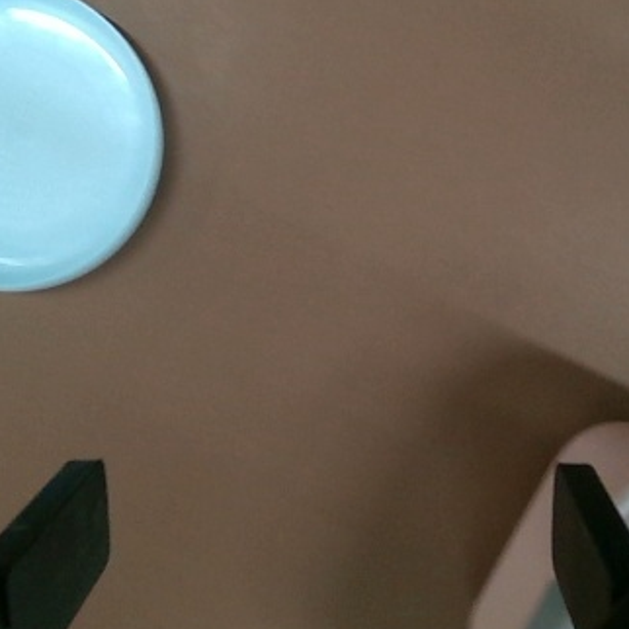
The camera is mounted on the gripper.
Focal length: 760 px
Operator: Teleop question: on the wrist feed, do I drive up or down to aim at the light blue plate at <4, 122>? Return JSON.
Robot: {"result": "up"}
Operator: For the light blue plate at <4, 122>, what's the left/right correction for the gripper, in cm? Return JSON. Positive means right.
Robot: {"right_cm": -21.9}
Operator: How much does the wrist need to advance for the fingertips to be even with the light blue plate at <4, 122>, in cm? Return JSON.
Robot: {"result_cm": 30.7}
